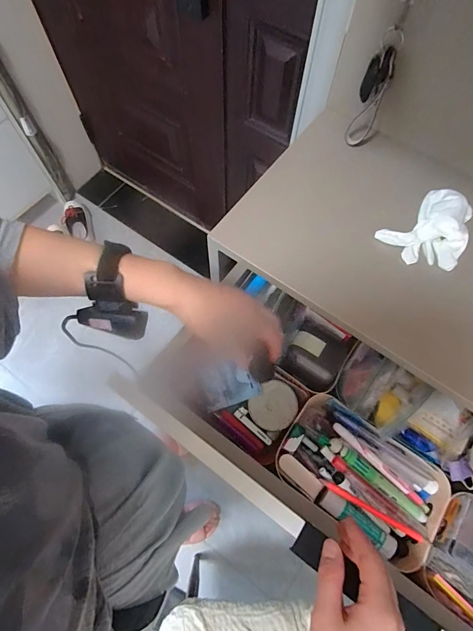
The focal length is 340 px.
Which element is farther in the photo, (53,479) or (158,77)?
(158,77)

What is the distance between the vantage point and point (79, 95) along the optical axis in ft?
4.780

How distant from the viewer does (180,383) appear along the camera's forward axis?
52.9cm

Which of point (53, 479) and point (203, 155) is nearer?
point (53, 479)

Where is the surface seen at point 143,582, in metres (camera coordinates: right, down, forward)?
(-0.104, 0.300, 0.385)

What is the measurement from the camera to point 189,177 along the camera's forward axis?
1.471 m

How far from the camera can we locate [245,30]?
0.804 m

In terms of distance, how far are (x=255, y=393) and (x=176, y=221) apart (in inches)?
57.79

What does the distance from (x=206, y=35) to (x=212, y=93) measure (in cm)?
17.7

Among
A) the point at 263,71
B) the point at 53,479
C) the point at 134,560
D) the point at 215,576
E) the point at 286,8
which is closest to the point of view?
the point at 53,479

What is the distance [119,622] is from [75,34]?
1588 millimetres

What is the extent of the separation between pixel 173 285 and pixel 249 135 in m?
0.869

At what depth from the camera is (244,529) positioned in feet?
3.943

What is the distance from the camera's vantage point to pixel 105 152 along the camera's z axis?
1662mm

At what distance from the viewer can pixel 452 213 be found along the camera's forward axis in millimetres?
432

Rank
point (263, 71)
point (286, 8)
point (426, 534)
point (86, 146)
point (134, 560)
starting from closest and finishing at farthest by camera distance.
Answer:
point (134, 560) → point (426, 534) → point (286, 8) → point (263, 71) → point (86, 146)

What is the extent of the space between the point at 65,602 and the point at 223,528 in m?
1.139

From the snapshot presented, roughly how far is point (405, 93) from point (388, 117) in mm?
37

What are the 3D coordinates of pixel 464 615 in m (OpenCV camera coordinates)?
(0.251, 0.331, 0.378)

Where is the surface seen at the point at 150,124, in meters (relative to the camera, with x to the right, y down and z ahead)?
(-0.337, -0.751, 1.347)

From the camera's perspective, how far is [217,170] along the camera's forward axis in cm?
138.7

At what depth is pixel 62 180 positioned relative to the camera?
1.612 metres

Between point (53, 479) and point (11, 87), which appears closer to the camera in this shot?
point (53, 479)
